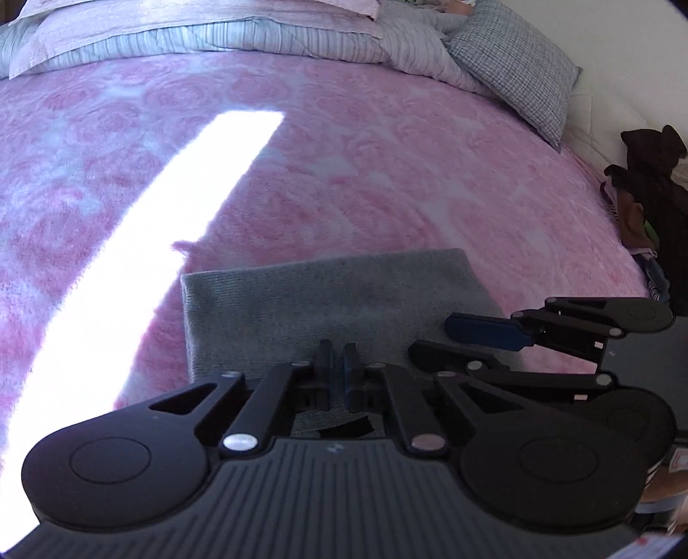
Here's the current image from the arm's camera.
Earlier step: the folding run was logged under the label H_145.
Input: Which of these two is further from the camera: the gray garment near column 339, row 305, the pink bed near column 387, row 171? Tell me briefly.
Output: The pink bed, I'd say.
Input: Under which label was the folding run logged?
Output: The folding run was logged under the label H_145.
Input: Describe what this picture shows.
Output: Two dark robot grippers are at a gray folded cloth lying on a bed with a pink floral cover, with pillows at the far end and a bright strip of sunlight on the left.
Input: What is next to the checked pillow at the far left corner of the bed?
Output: The checked pillow is on the right
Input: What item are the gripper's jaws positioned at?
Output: A gray folded cloth
